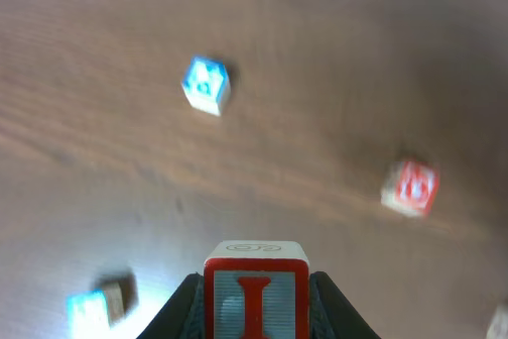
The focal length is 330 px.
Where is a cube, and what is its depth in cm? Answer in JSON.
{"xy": [256, 270], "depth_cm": 7.9}
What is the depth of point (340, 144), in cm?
29.7
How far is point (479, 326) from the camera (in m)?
0.273
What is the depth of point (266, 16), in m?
0.316
